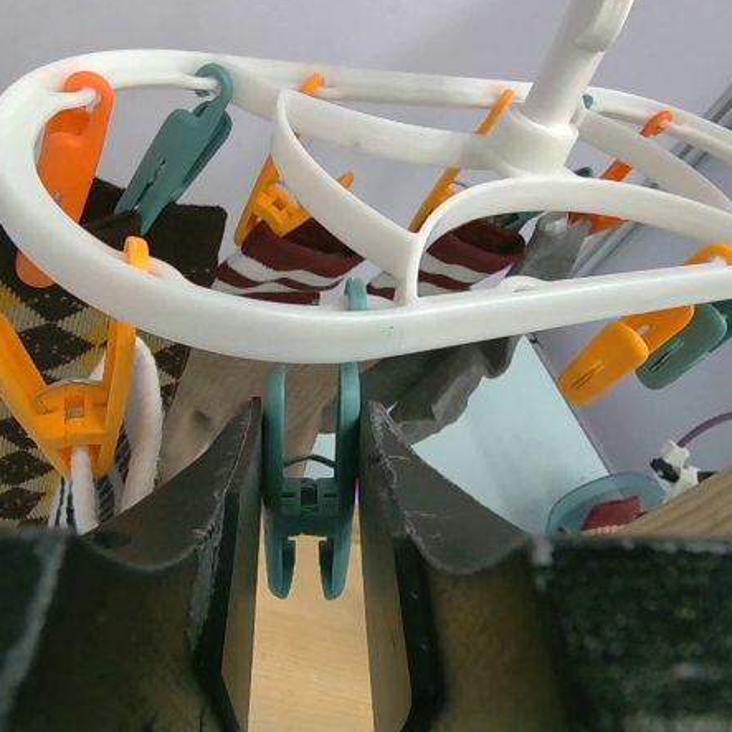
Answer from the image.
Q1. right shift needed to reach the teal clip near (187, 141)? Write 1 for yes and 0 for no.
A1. 0

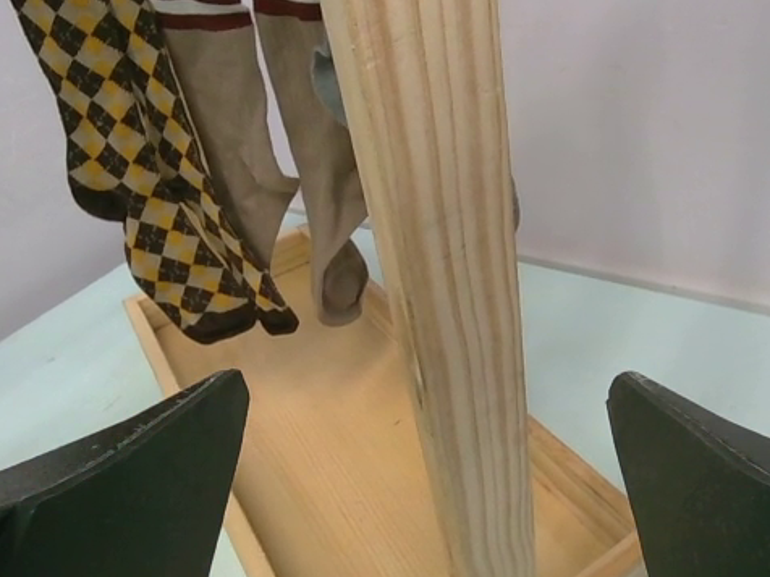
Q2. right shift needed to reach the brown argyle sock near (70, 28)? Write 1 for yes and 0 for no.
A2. 0

